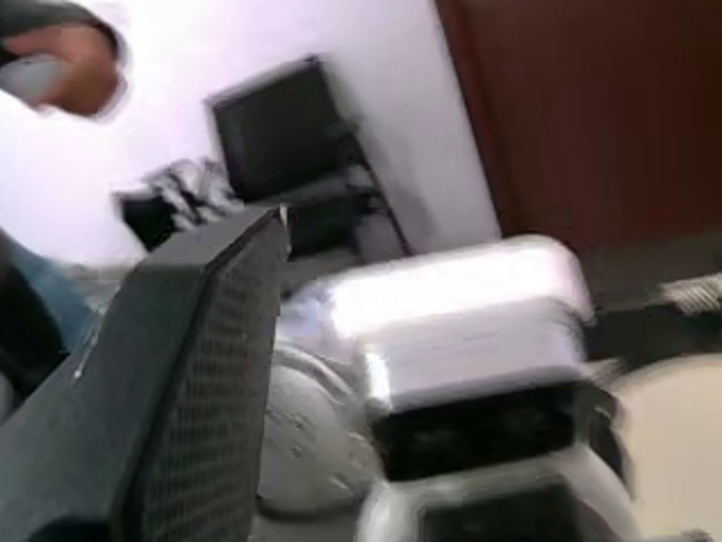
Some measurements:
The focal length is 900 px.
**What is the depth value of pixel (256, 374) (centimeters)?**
Pixel (256, 374) sits about 9.1 centimeters away.

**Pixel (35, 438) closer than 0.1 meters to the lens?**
Yes.

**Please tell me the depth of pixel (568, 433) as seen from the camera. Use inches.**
It's about 7.1 inches away.

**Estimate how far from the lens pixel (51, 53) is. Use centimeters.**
Pixel (51, 53) sits about 95.4 centimeters away.

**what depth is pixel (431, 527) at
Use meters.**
I'd estimate 0.190 meters.

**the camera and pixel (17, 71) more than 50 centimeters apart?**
Yes.

